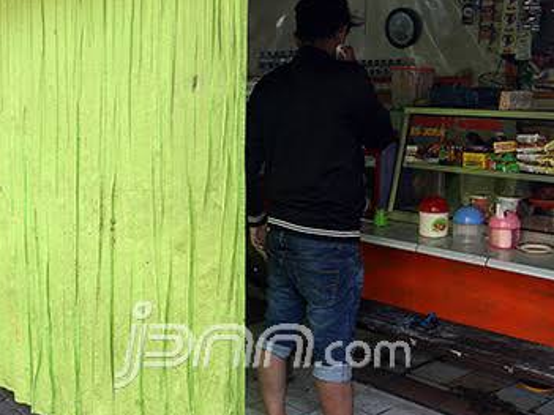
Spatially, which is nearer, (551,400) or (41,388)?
(41,388)

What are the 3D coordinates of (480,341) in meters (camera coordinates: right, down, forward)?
(1.06, 0.70, 3.78)

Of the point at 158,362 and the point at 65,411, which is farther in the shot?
the point at 65,411

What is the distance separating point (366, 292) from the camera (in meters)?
4.56

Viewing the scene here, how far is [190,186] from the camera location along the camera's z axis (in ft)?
9.01

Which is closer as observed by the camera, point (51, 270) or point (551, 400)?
point (51, 270)

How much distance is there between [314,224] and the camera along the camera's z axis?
3.40 metres

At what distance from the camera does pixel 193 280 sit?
278 cm

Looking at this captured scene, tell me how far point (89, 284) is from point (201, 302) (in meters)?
0.78

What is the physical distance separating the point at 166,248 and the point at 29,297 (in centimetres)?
125

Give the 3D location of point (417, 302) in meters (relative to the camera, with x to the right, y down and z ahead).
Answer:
(0.83, 0.56, 4.29)

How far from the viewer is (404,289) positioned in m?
4.34

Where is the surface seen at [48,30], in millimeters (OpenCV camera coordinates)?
(-1072, -827, 3412)

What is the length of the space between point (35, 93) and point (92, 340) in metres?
1.23

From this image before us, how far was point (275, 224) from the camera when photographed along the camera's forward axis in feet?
11.7

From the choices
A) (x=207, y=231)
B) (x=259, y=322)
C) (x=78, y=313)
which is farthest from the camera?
(x=259, y=322)

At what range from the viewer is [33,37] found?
3511 millimetres

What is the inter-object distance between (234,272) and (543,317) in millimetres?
1849

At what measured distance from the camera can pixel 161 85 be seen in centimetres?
282

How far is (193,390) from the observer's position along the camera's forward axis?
284 centimetres

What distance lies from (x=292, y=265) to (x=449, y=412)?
157cm

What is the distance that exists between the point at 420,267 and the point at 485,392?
1019mm

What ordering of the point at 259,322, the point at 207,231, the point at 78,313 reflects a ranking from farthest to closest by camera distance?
the point at 259,322 → the point at 78,313 → the point at 207,231
